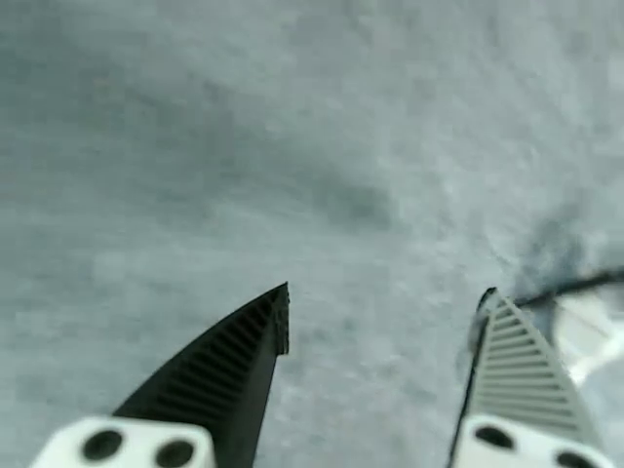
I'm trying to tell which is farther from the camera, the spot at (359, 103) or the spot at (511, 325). the spot at (359, 103)
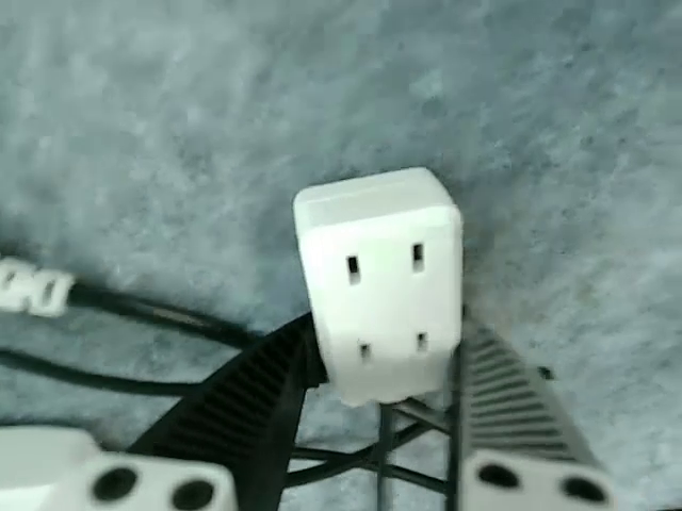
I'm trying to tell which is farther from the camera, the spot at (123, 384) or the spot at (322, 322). the spot at (123, 384)
